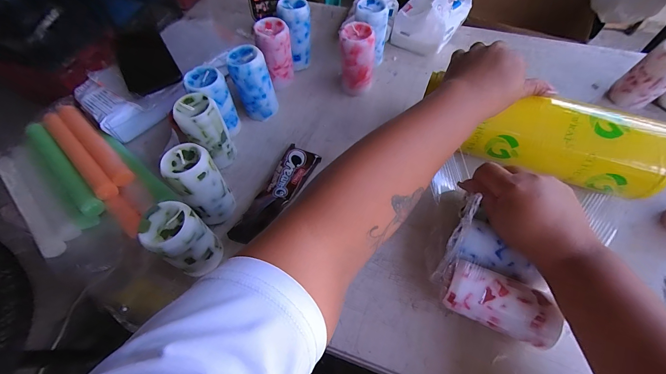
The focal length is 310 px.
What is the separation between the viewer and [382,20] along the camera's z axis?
461mm

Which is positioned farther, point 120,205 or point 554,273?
point 120,205

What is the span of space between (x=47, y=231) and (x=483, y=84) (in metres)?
0.52

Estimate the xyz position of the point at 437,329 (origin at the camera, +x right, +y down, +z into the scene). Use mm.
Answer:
(106, 146, 315)

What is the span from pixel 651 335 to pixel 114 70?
65.3 cm

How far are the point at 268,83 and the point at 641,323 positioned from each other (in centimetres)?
44.9

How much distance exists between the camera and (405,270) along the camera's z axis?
1.133 ft

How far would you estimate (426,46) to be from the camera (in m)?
0.52

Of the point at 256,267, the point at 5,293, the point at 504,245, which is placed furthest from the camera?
the point at 5,293

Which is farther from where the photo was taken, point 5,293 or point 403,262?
point 5,293

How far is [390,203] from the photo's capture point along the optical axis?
24.3cm

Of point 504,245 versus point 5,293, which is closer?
point 504,245

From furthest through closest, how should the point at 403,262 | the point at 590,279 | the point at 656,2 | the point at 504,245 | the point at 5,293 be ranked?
1. the point at 656,2
2. the point at 5,293
3. the point at 403,262
4. the point at 504,245
5. the point at 590,279

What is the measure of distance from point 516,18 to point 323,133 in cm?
93.5

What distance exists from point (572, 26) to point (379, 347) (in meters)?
1.10

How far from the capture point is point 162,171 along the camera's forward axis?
309mm

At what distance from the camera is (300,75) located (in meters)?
0.53

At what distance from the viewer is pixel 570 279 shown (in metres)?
0.26

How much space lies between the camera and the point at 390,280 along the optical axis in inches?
13.43

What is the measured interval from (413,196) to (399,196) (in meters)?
0.02

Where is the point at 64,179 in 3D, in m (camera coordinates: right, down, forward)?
(-0.334, -0.010, 0.376)

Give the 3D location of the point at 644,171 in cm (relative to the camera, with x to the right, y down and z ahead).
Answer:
(32.8, -1.7, 32.8)

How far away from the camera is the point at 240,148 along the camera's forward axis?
44.4cm
